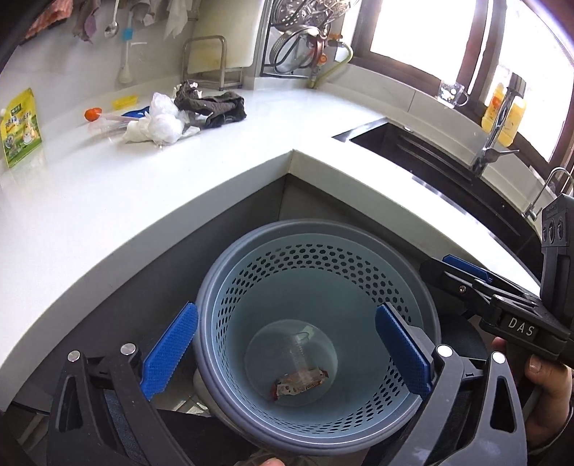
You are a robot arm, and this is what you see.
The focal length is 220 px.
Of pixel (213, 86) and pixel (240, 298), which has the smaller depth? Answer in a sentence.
Pixel (240, 298) sits closer.
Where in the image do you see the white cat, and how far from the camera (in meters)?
I'd need a view that shows the white cat, and this one doesn't.
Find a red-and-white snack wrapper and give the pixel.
(298, 386)
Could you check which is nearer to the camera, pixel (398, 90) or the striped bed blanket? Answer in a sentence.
I can't tell, because I don't see any striped bed blanket.
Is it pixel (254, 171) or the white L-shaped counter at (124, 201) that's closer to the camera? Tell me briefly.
Should be the white L-shaped counter at (124, 201).
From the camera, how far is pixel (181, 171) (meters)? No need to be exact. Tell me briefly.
Close to 0.20 m.
